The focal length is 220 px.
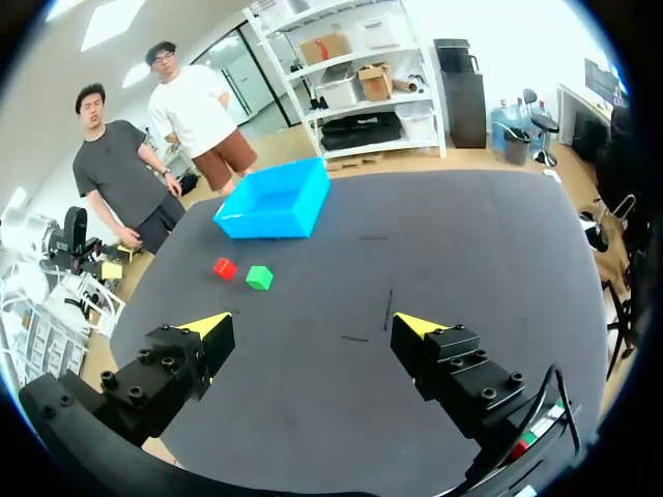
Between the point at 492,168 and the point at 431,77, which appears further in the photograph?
the point at 492,168

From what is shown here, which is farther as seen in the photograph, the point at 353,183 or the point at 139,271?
the point at 139,271

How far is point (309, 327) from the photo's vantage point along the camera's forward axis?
288mm

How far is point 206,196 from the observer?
2.637 m

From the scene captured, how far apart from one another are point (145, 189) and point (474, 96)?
235.2cm

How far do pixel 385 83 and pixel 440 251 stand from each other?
1469 millimetres

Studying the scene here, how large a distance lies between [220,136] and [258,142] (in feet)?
8.775

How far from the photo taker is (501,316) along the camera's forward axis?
18.6cm

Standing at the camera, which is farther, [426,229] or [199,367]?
[426,229]

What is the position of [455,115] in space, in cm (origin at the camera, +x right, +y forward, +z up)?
(106.1, 127.1, 99.5)

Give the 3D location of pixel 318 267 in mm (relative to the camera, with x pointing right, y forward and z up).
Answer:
(-3, 352, -42)

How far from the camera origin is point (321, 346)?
0.863 ft

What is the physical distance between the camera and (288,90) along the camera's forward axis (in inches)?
54.69

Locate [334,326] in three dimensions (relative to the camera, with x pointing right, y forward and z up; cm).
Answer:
(1.8, 27.6, -11.3)

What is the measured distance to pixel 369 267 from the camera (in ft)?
1.034

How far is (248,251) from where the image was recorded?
450 mm

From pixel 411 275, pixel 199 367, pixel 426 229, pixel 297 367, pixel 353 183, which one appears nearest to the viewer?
pixel 199 367

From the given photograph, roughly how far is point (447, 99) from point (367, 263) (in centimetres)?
174.0

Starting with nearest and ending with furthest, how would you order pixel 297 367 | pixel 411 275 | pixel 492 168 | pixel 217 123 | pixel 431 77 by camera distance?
pixel 297 367, pixel 411 275, pixel 217 123, pixel 431 77, pixel 492 168

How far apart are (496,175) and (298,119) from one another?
3282 mm

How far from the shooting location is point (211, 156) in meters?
1.004

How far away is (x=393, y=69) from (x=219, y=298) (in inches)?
76.27

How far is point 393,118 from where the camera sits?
1580 mm
